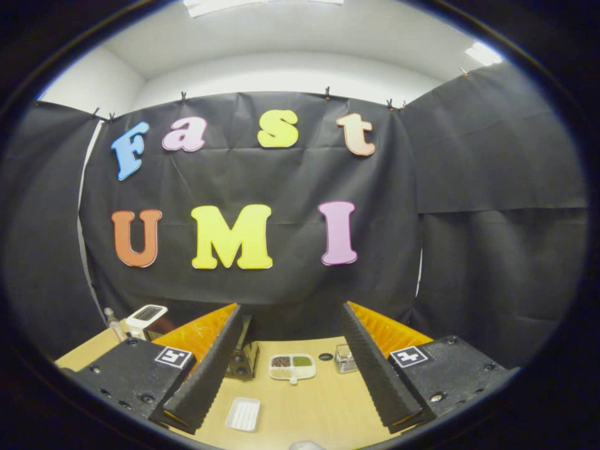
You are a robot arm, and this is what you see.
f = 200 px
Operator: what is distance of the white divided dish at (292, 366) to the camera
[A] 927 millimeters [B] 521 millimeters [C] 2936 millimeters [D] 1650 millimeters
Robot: B
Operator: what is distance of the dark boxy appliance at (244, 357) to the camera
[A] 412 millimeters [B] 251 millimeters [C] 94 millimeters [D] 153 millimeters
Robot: A
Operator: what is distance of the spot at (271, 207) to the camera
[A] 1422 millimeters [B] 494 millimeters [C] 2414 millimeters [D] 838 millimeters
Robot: D
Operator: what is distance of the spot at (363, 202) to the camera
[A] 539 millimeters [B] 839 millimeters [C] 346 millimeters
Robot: B
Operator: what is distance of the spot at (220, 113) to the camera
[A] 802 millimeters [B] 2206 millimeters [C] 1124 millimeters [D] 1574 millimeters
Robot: A
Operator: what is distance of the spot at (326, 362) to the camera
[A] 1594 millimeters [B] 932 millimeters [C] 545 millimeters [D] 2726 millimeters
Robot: C
